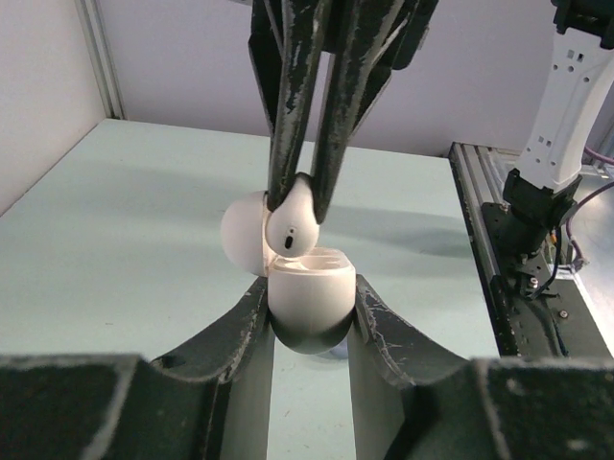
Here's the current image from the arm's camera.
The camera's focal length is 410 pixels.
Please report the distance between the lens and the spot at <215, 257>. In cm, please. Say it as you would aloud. Fifty-eight centimetres
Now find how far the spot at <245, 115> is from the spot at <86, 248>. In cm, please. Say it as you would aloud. Forty-four centimetres
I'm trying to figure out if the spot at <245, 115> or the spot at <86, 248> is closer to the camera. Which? The spot at <86, 248>
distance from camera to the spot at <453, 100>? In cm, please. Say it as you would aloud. Eighty-one centimetres
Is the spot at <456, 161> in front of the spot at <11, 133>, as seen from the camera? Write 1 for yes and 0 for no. 0
